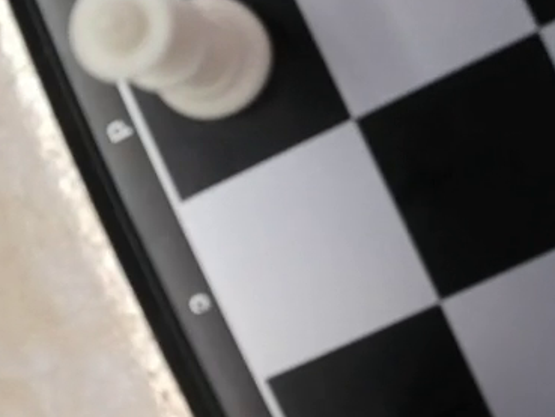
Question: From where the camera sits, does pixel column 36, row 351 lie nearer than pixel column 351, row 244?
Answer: no

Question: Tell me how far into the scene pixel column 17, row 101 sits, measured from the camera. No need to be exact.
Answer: The camera depth at pixel column 17, row 101 is 15 centimeters.

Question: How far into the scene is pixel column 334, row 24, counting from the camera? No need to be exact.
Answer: The camera's distance to pixel column 334, row 24 comes out to 12 centimeters.

